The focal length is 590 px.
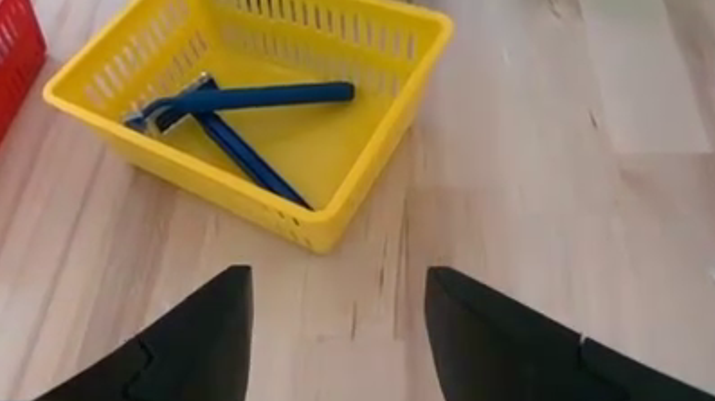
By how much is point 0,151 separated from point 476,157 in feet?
0.84

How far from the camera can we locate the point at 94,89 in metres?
0.26

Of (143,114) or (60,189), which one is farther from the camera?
(60,189)

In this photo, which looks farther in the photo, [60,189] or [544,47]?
[544,47]

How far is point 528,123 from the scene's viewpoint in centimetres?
28.8

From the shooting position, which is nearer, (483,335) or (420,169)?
(483,335)

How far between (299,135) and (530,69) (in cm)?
12.2

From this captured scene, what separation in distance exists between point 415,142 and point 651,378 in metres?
0.23

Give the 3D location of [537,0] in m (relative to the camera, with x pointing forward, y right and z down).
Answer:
(0.333, 0.098, -0.110)

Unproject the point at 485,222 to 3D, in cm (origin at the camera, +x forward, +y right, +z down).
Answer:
(26.1, 5.4, 0.9)

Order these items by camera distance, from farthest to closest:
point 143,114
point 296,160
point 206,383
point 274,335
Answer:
1. point 296,160
2. point 143,114
3. point 274,335
4. point 206,383

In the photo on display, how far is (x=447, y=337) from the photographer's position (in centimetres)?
9.6

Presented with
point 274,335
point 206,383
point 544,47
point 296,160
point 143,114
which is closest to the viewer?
point 206,383

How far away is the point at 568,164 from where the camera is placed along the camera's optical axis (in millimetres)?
275

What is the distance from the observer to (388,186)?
0.901 feet

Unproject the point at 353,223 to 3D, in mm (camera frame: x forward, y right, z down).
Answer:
(265, -2, 11)

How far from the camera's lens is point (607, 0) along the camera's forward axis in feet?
1.08

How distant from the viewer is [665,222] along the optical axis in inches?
10.08

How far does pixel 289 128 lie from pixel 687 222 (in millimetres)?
180

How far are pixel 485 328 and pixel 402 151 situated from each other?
207mm

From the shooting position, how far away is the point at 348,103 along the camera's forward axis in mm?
300

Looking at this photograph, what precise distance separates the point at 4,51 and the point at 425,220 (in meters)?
0.25

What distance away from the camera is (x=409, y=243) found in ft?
0.85
